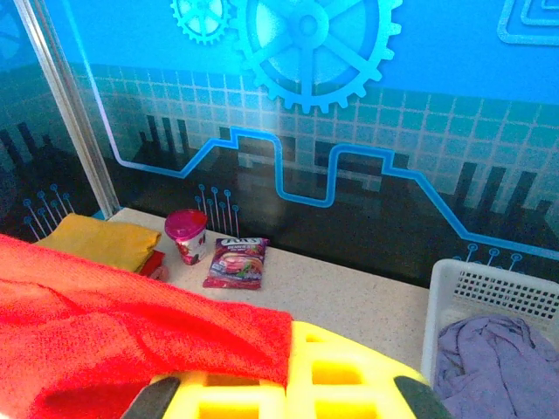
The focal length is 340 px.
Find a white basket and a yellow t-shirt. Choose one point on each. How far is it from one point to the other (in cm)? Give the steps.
White basket: at (437, 297), depth ≈ 57.9 cm
Yellow t-shirt: at (100, 240), depth ≈ 71.3 cm
Difference across the image ≈ 64.9 cm
Depth difference = 71.3 − 57.9 = 13.4 cm
Straight-line distance = √(difference across the image² + depth difference²) = √(64.9² + 13.4²) = 66.3 cm
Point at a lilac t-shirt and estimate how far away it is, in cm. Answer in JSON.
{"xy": [489, 353], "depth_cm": 56.5}
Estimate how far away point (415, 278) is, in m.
0.740
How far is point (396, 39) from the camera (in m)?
0.511
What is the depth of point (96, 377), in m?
0.066
